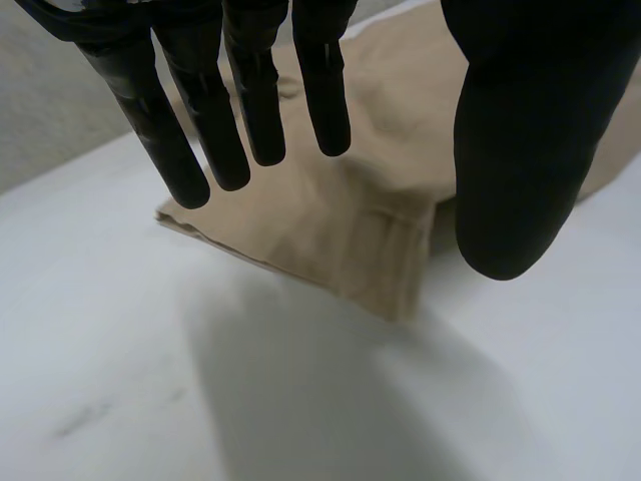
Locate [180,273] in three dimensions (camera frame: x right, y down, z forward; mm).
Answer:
(-90, 19, 251)

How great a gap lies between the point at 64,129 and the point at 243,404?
61.8cm

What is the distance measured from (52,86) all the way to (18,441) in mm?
573

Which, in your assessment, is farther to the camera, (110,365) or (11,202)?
(11,202)

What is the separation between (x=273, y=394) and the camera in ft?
0.588

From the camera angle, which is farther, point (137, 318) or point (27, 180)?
point (27, 180)

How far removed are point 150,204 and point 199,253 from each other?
0.389 feet

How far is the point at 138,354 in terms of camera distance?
209mm

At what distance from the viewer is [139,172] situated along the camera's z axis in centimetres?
43.6

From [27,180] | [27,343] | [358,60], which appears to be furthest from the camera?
[27,180]

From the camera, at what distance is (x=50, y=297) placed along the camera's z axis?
275 millimetres

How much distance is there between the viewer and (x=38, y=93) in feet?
1.884

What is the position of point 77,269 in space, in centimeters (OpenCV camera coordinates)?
(-18.4, 1.9, 29.5)

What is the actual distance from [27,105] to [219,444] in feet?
2.083

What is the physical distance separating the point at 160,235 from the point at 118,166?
0.842ft

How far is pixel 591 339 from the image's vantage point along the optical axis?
0.180 m

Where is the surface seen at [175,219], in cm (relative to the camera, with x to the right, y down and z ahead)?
(-11.4, -1.9, 30.7)

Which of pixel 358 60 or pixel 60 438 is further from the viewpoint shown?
pixel 358 60

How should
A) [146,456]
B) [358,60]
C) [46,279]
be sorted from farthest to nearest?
1. [358,60]
2. [46,279]
3. [146,456]

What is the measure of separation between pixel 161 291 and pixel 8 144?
53.4 centimetres

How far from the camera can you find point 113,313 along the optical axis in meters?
0.239

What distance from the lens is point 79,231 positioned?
355 mm

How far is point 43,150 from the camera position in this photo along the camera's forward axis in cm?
60.6
